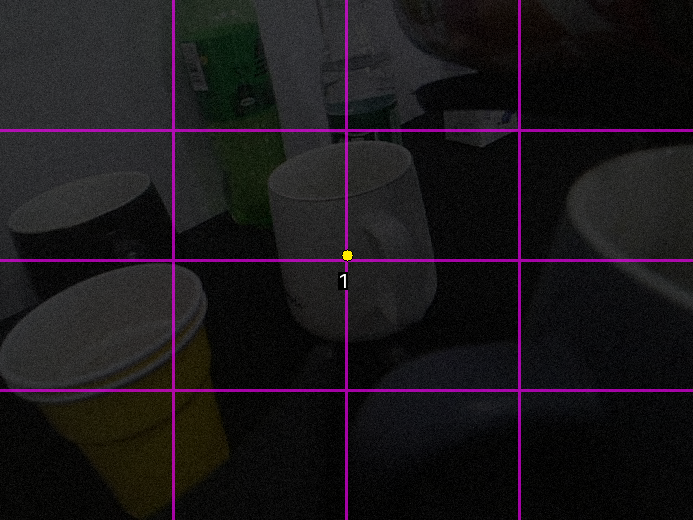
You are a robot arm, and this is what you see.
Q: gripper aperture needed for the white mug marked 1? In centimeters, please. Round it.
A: 8 centimetres.
